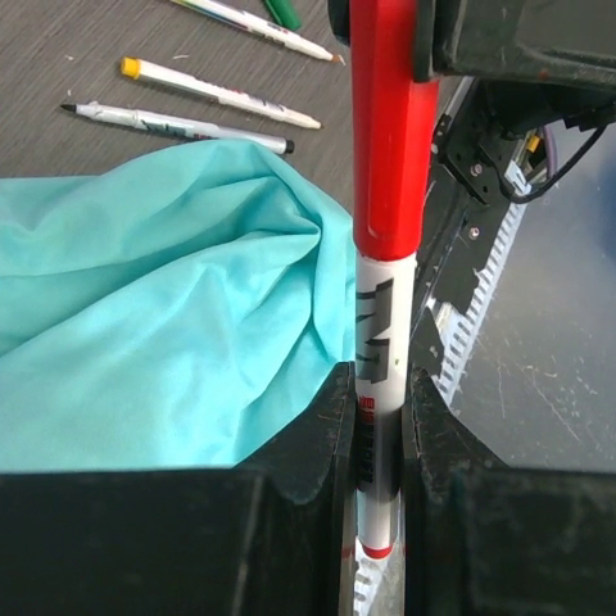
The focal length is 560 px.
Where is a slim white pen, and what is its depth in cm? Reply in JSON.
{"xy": [139, 69], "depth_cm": 30.0}
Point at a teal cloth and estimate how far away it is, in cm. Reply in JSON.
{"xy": [96, 321], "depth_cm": 26.4}
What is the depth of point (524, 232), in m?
0.54
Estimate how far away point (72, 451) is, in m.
0.24
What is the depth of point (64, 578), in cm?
3.0
